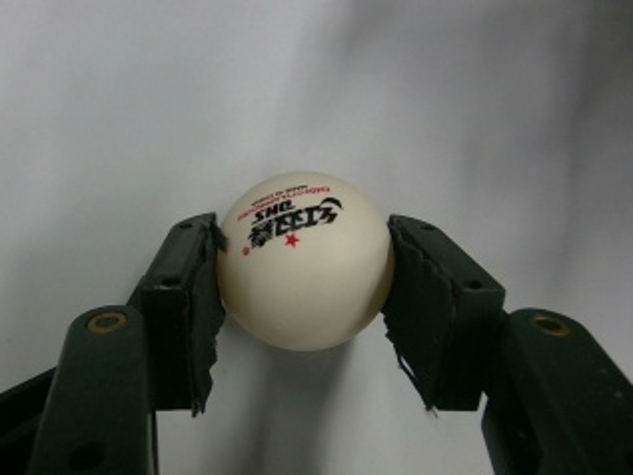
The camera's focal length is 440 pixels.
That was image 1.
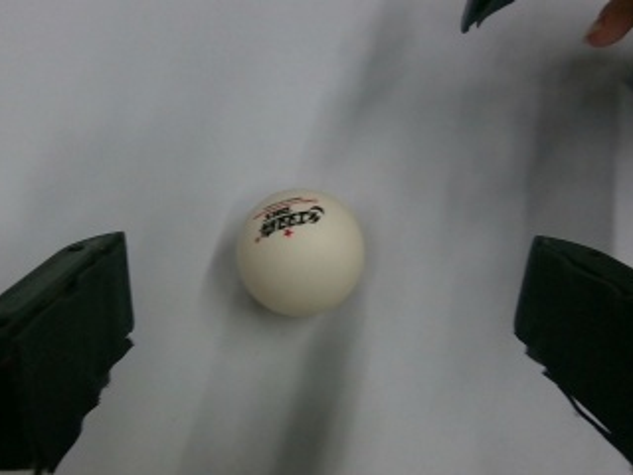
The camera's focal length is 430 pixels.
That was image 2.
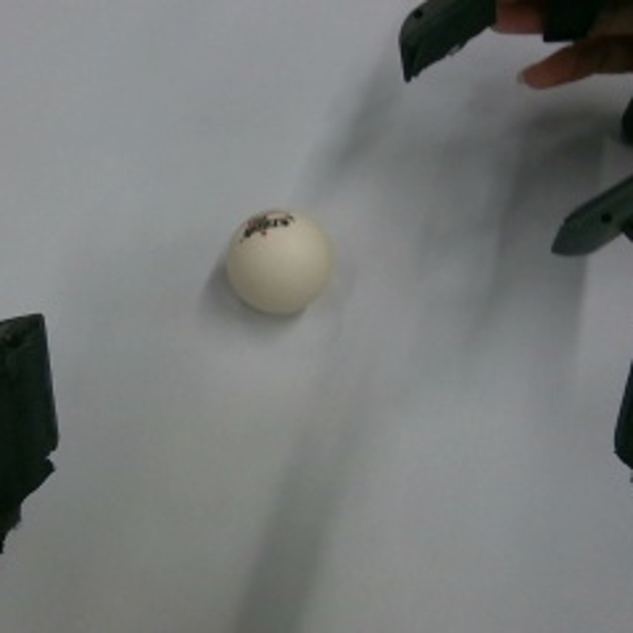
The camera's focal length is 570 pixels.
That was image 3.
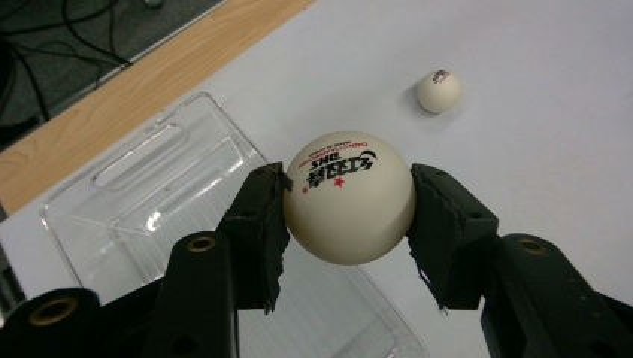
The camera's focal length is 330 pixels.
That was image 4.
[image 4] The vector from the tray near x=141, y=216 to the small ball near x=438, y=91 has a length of 30 cm.
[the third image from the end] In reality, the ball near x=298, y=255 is 4 cm wide.
